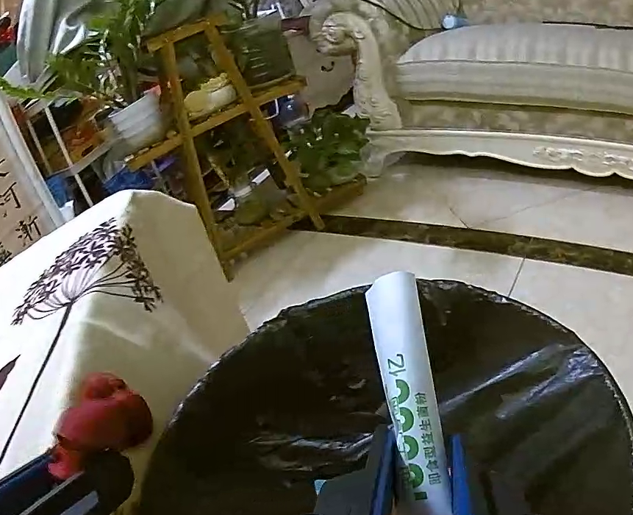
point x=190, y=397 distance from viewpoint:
28 cm
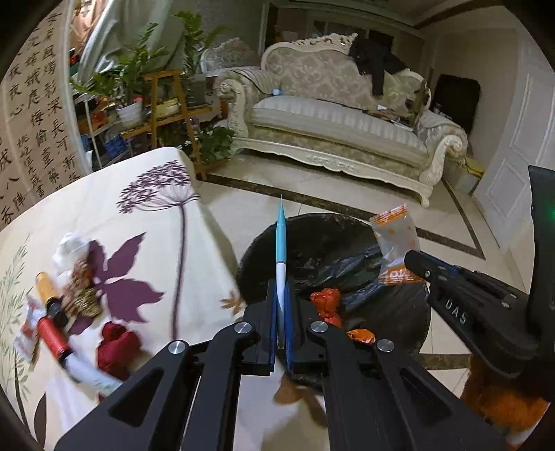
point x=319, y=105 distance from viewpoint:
127 cm
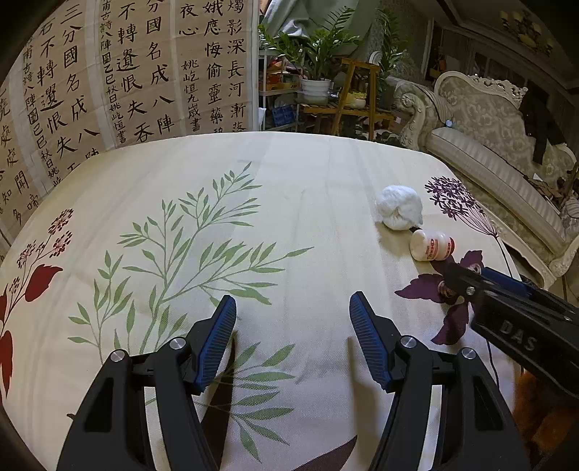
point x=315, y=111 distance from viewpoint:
95 cm
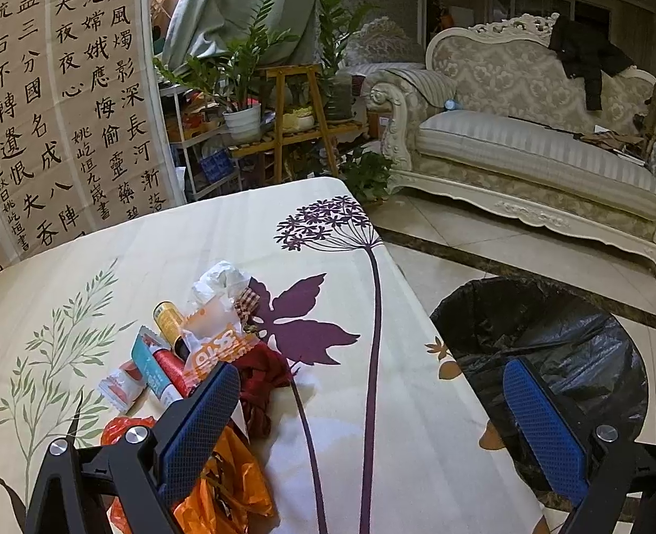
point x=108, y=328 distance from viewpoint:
27 cm
